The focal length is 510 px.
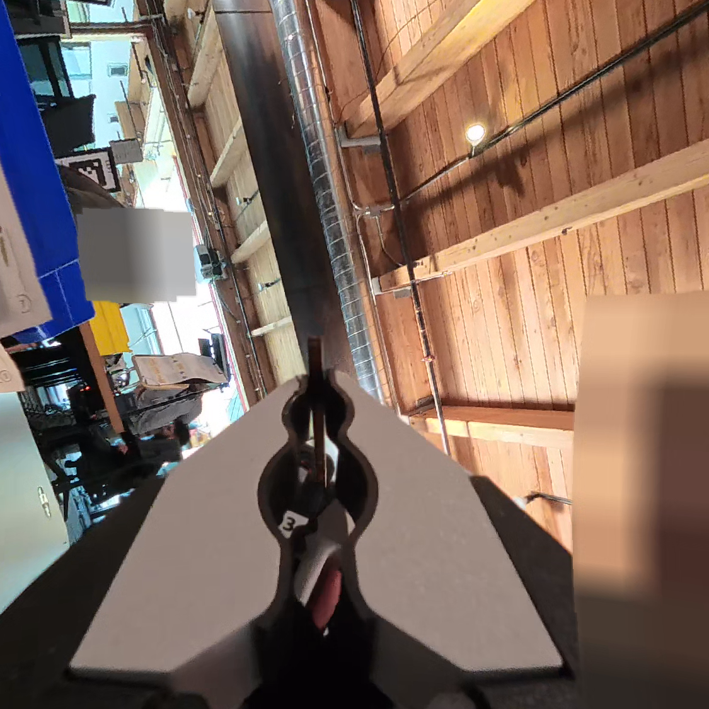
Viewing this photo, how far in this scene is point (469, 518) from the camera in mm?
85

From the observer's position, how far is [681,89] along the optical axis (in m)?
2.653

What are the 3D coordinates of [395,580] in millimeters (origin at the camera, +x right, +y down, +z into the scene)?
(6, 35, 72)

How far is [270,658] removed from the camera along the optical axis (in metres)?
0.064

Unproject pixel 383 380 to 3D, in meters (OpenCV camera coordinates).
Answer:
(0.220, 0.273, 4.213)

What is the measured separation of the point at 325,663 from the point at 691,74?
314.2 cm

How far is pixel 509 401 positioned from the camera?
3.951 metres

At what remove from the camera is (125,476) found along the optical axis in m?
3.648

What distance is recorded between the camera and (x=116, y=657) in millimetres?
58

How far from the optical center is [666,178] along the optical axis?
237.9 cm

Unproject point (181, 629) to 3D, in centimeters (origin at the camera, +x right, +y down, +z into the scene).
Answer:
(-2.3, 3.8, 6.2)

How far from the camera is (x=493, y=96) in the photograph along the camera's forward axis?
361.2 cm

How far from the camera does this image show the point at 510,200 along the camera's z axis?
3.619 m
